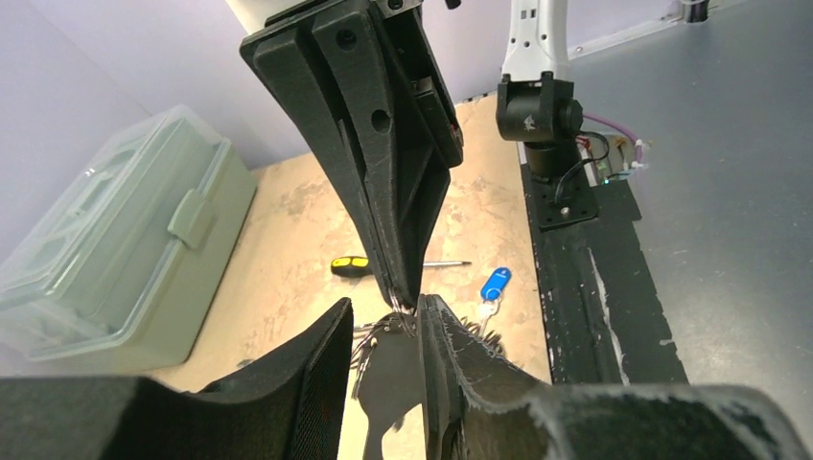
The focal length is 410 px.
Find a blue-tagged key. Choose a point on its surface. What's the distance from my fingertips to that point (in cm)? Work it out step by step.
Where the fingertips would meet: pixel (390, 301), depth ≈ 14.8 cm
Blue-tagged key: pixel (500, 277), depth ≈ 49.2 cm
Forward = object depth - fingertip depth = 49.2 - 14.8 = 34.4 cm
Right of the fingertips ≈ 11.3 cm
Down from the fingertips ≈ 2.8 cm
Distance = √(forward² + right² + down²) = √(34.4² + 11.3² + 2.8²) = 36.3 cm
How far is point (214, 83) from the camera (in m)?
0.815
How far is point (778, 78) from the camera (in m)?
0.506
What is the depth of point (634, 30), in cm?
67.3
